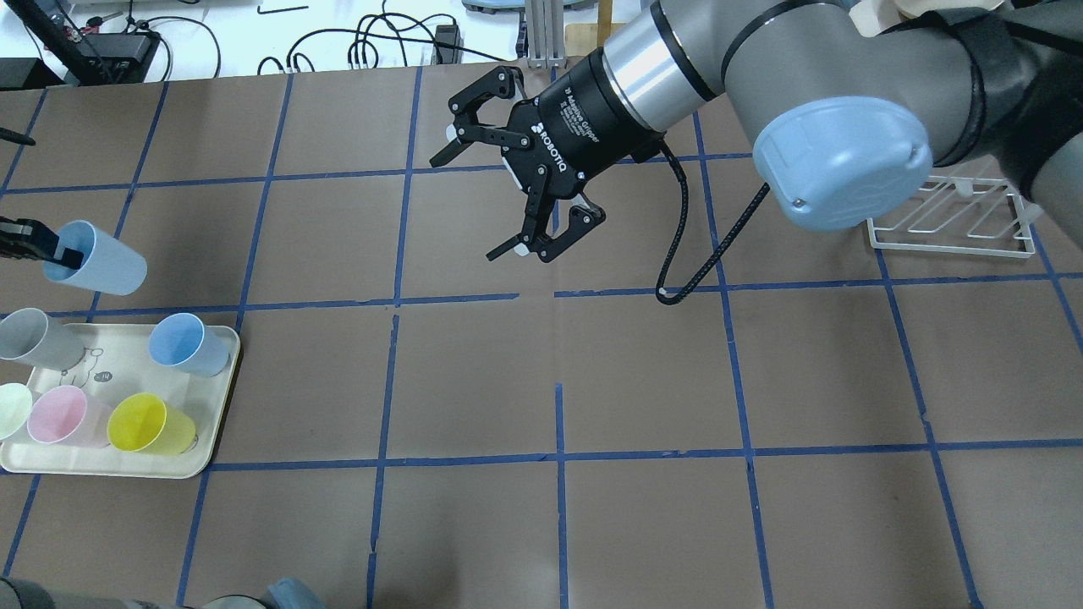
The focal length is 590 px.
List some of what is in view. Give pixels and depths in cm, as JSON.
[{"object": "black power adapter", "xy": [448, 47], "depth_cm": 118.5}, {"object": "aluminium frame post", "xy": [545, 19], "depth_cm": 97.3}, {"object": "pale green plastic cup", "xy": [16, 404], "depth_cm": 80.1}, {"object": "grey plastic cup", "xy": [27, 335], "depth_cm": 85.1}]
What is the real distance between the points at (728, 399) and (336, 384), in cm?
54.8
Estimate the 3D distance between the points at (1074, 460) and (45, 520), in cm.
134.2
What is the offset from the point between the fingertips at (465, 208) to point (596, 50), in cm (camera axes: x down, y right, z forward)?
-9.2, 10.3, -10.4
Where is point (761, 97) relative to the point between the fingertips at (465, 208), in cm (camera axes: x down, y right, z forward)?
-2.9, 18.5, -19.1
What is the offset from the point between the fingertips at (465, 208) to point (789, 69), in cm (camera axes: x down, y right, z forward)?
-4.0, 19.6, -20.1
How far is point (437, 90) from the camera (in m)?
1.063
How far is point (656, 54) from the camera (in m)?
0.374
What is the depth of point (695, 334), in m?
0.845
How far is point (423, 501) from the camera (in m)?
0.771
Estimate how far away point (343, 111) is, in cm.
105.4
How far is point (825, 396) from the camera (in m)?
0.801
